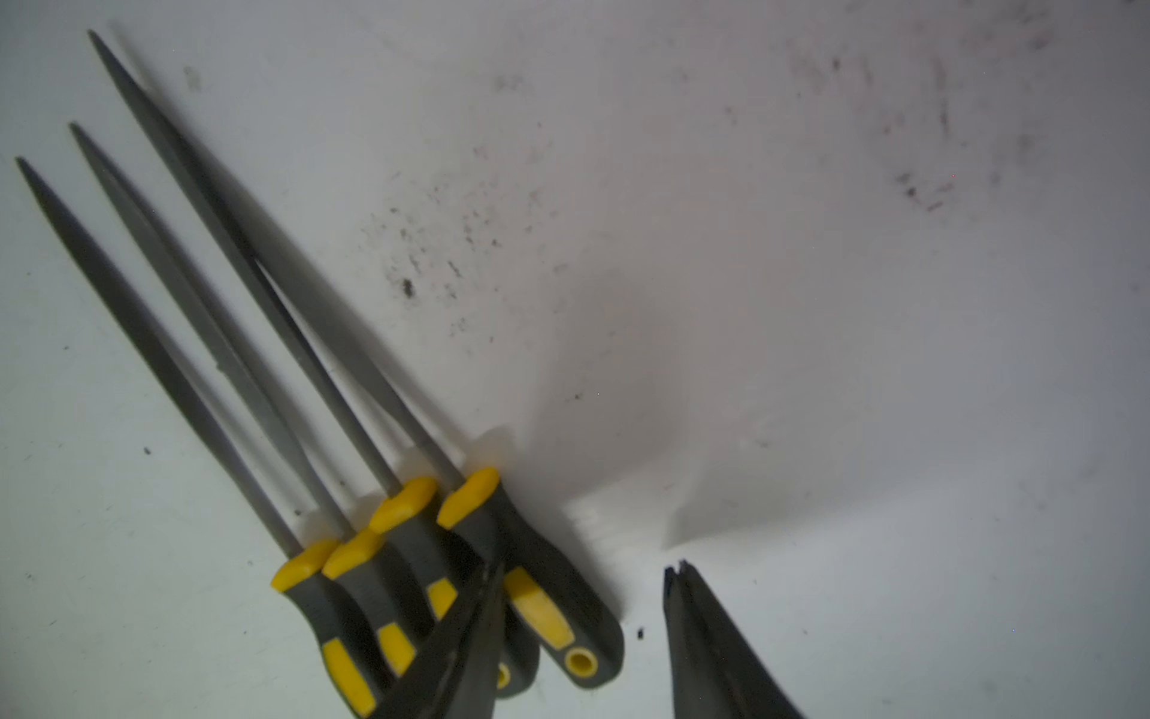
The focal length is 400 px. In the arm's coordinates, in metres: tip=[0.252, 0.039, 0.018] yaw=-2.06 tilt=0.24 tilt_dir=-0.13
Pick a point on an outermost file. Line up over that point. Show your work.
Outermost file: pixel (541, 604)
Going straight down, the gripper lands at: (578, 580)
Gap right in the picture ≈ -0.008 m
Gap up in the picture ≈ -0.003 m
Picture right, in the arm's axes = (cos(yaw), sin(yaw)) = (cos(-2.06), sin(-2.06)) = (-0.470, -0.883)
Picture up, in the arm's axes = (-sin(yaw), cos(yaw)) = (0.883, -0.470)
Move = gap right · picture right + gap up · picture up = -0.008 · (-0.470, -0.883) + (-0.003) · (0.883, -0.470) = (0.001, 0.008) m
New position = tip + move = (0.252, 0.039) + (0.001, 0.008) = (0.253, 0.047) m
Length of the move = √(0.001² + 0.008²) = 0.008 m
Lined up to begin with (within 0.02 m)? 0.008 < 0.02, so yes
